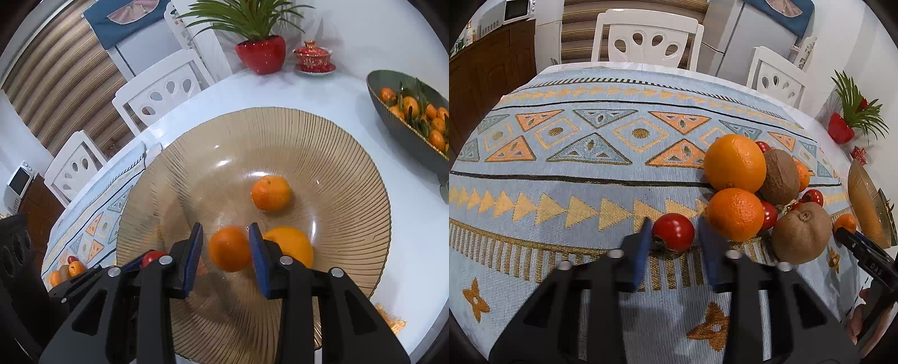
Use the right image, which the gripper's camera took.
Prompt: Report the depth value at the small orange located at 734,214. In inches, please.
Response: 4

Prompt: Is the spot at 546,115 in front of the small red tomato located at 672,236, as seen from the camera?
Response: no

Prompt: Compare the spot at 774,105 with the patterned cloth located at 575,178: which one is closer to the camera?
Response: patterned cloth located at 575,178

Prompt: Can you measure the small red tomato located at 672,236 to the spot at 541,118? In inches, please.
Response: 8

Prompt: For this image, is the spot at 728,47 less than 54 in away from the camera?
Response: yes

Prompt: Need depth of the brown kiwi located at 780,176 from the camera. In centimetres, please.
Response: 15

